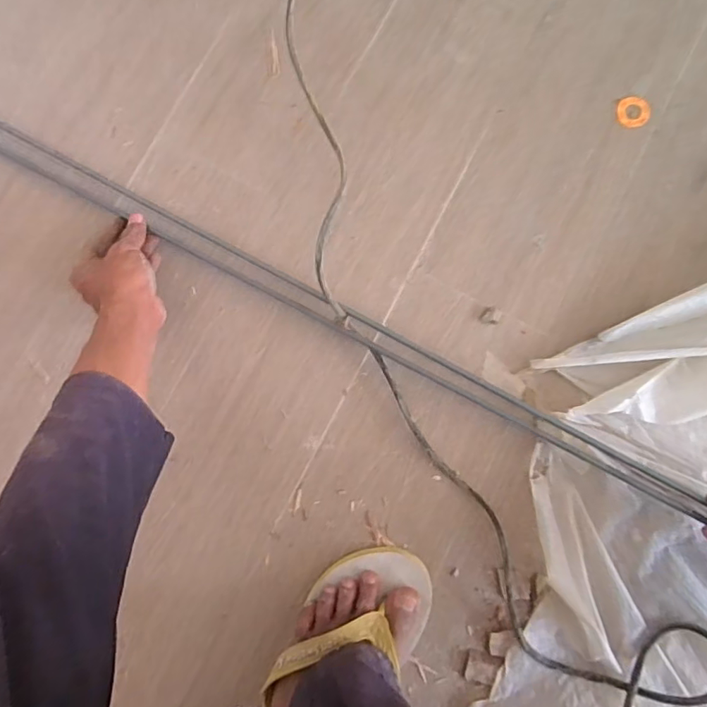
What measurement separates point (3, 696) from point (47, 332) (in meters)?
0.40

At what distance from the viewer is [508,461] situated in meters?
0.48

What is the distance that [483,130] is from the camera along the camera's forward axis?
1.681 feet

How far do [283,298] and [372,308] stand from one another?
0.09 metres

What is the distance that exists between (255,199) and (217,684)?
44.8 centimetres

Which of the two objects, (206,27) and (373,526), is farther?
(206,27)

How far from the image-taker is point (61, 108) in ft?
1.77

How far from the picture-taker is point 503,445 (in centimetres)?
47.7

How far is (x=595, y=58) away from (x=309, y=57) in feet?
0.95

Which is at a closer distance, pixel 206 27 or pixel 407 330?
pixel 407 330

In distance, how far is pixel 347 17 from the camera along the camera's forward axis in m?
0.53

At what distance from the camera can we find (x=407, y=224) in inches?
19.79

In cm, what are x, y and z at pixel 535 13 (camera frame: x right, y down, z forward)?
(18.9, -35.3, 51.7)

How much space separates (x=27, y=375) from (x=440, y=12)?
558 mm

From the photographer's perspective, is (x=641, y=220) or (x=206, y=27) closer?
(x=641, y=220)

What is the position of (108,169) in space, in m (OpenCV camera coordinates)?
(-0.249, -0.188, 0.525)

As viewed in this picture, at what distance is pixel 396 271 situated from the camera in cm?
50.0

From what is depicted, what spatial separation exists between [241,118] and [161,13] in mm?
155

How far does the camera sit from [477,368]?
48.4 centimetres

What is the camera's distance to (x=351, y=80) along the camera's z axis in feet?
1.72

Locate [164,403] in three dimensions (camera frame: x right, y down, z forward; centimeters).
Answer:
(-17.8, 4.6, 49.5)
